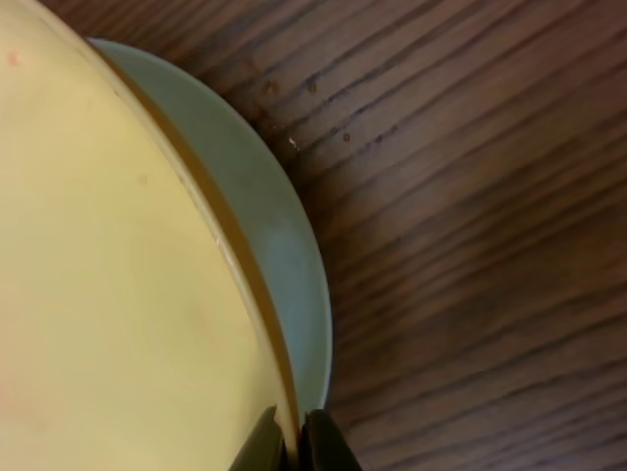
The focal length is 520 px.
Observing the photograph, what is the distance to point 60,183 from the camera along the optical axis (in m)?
0.097

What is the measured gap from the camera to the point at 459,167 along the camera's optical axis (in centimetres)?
16.2

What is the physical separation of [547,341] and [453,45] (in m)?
0.096

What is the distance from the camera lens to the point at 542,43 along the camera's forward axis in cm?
15.5

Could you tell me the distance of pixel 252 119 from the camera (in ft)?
0.572

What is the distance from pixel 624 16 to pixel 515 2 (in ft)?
0.098

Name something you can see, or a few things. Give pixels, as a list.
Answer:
- pale plate [269,237]

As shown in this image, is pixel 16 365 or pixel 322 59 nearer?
pixel 16 365

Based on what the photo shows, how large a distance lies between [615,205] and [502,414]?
0.074 m

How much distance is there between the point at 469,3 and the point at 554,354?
4.36 inches

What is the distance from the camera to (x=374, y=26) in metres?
0.164

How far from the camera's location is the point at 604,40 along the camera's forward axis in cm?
15.1

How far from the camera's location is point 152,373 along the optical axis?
0.100 m

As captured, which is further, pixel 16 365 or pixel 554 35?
pixel 554 35

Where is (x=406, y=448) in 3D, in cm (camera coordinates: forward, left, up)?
(17.5, -3.2, -7.3)

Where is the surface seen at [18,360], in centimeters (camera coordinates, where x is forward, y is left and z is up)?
(11.1, 6.6, -2.8)

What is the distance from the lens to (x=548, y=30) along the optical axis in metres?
0.154
